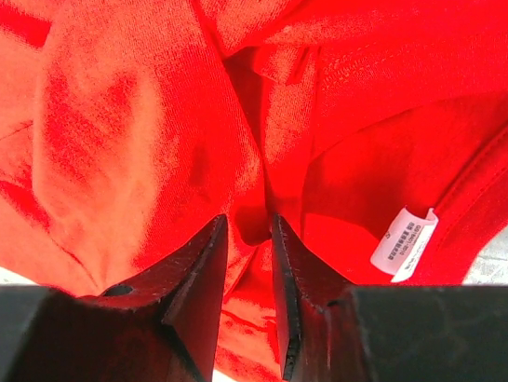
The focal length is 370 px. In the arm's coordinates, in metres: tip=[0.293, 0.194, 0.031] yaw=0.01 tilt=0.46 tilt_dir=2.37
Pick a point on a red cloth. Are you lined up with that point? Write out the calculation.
Red cloth: pixel (143, 98)
Spot straight below the gripper: (250, 220)
Offset right in the image ~ -0.036 m
Offset up in the image ~ 0.050 m
Image right, in the arm's axes = (cos(yaw), sin(yaw)) = (cos(0.01), sin(0.01)) = (1.000, 0.010)
Image up, in the arm's axes = (-sin(yaw), cos(yaw)) = (-0.010, 1.000)
Move = offset right * image right + offset up * image up = -0.036 * (1.000, 0.010) + 0.050 * (-0.010, 1.000) = (-0.036, 0.050) m
Target = tip + move = (0.293, 0.194) + (-0.036, 0.050) = (0.257, 0.244) m
Length of the move = sqrt((-0.036)**2 + 0.050**2) = 0.062 m
Lined up (within 0.02 m)? 0.062 >= 0.02, so no
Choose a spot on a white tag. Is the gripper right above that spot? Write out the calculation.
White tag: pixel (397, 254)
Spot straight below the gripper: (250, 220)
Offset right in the image ~ 0.057 m
Offset up in the image ~ 0.003 m
Image right, in the arm's axes = (cos(yaw), sin(yaw)) = (cos(0.01), sin(0.01)) = (1.000, 0.010)
Image up, in the arm's axes = (-sin(yaw), cos(yaw)) = (-0.010, 1.000)
Move = offset right * image right + offset up * image up = 0.057 * (1.000, 0.010) + 0.003 * (-0.010, 1.000) = (0.057, 0.004) m
Target = tip + move = (0.293, 0.194) + (0.057, 0.004) = (0.350, 0.198) m
Length of the move = sqrt(0.057**2 + 0.004**2) = 0.057 m
Lined up (within 0.02 m)? 0.057 >= 0.02, so no
